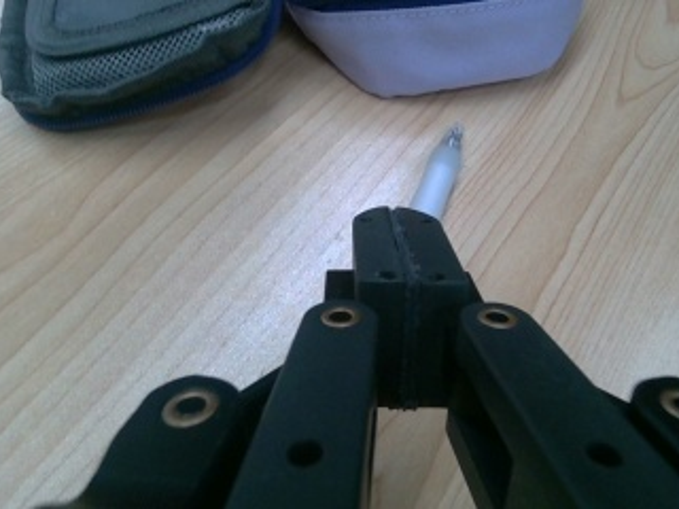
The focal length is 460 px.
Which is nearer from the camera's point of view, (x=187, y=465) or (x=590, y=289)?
(x=187, y=465)

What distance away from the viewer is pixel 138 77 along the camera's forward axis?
0.147 meters

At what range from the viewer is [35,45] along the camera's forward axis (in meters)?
0.163

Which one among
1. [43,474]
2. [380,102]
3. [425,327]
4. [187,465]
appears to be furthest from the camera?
[380,102]

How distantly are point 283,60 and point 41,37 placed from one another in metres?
0.084

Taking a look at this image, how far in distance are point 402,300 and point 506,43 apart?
5.15 inches

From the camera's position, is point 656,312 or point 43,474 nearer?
point 43,474

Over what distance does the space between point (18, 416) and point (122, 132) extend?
0.321ft

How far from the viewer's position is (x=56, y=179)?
16.0 cm

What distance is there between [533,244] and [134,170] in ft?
0.459

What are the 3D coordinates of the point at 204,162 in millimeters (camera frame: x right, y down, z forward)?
(-47, -33, 165)

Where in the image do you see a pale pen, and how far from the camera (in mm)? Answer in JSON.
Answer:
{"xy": [436, 177], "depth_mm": 162}

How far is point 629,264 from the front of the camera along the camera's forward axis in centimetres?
15.3

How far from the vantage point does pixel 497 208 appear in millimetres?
161

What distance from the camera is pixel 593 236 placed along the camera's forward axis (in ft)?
0.516

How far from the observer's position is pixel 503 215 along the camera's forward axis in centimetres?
16.0

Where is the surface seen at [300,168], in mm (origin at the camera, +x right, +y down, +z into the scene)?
(-14, -31, 166)

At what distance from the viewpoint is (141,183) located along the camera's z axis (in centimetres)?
16.0
